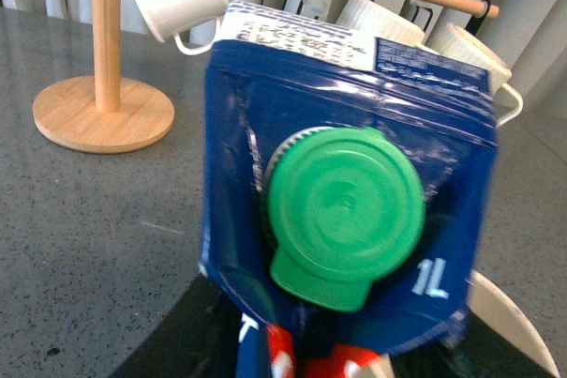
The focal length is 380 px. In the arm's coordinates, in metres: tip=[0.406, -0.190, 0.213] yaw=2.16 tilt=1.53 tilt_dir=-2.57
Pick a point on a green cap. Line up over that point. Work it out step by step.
Green cap: at (344, 218)
Going straight down, the gripper lands at: (299, 237)
Offset right in the picture ≈ -0.002 m
Offset up in the picture ≈ -0.021 m, ignoring height (the point only appears above the landing spot because of the viewpoint)
Picture right, in the arm's axes = (cos(yaw), sin(yaw)) = (cos(2.16), sin(2.16)) = (-0.556, 0.831)
Picture up, in the arm's axes = (-sin(yaw), cos(yaw)) = (-0.831, -0.556)
Move = offset right * picture right + offset up * picture up = -0.002 * (-0.556, 0.831) + (-0.021) * (-0.831, -0.556) = (0.019, 0.010) m
Goal = tip + move = (0.406, -0.190) + (0.019, 0.010) = (0.425, -0.180) m
Length of the move = sqrt(0.019^2 + 0.010^2) = 0.021 m
Lined up before the move (within 0.02 m)? 0.021 >= 0.02, so no
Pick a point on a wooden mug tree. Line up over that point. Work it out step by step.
Wooden mug tree: at (106, 68)
Going straight down, the gripper lands at: (299, 237)
Offset right in the picture ≈ -0.136 m
Offset up in the picture ≈ 0.251 m
Picture right, in the arm's axes = (cos(yaw), sin(yaw)) = (cos(2.16), sin(2.16)) = (-0.556, 0.831)
Picture up, in the arm's axes = (-sin(yaw), cos(yaw)) = (-0.831, -0.556)
Move = offset right * picture right + offset up * picture up = -0.136 * (-0.556, 0.831) + 0.251 * (-0.831, -0.556) = (-0.133, -0.253) m
Goal = tip + move = (0.406, -0.190) + (-0.133, -0.253) = (0.273, -0.443) m
Length of the move = sqrt((-0.133)^2 + (-0.253)^2) = 0.286 m
Lined up before the move (within 0.02 m)? 0.286 >= 0.02, so no
